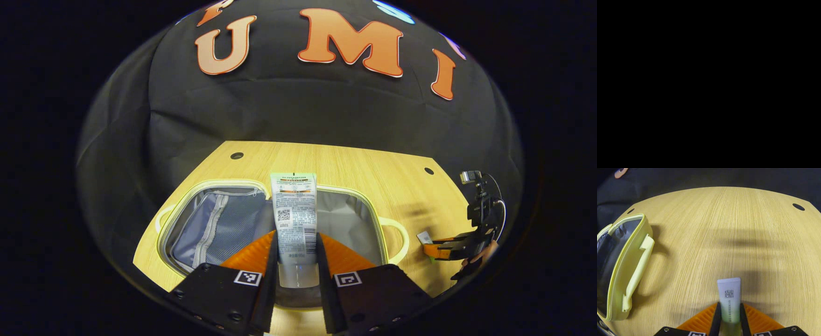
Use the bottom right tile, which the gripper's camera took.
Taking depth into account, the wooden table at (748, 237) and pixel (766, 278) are 10.0 centimeters apart.
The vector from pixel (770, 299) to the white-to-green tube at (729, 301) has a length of 6.7 centimeters.
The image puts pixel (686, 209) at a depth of 31.3 centimeters.
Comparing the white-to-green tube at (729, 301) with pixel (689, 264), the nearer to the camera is the white-to-green tube at (729, 301).
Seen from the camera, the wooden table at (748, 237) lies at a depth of 20.5 centimeters.
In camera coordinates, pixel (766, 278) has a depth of 14.9 centimeters.
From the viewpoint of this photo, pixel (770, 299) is 12.7 centimeters away.
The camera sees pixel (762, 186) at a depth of 33.8 centimeters.
